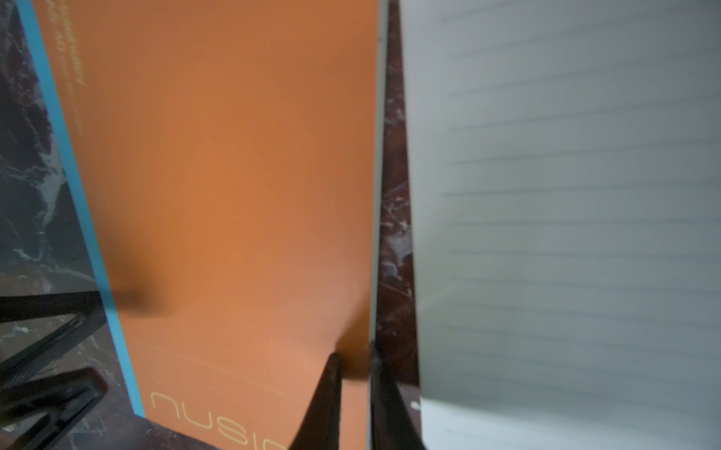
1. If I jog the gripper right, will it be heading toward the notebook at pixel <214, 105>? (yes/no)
no
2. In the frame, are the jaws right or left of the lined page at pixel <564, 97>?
left
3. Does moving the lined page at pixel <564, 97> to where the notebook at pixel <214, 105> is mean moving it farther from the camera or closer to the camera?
farther
